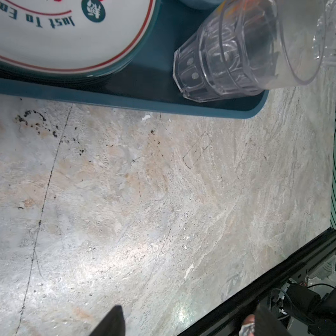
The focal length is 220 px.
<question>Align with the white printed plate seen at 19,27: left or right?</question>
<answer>left</answer>
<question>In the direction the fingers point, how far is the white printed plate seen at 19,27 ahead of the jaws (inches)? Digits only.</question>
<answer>5.0</answer>
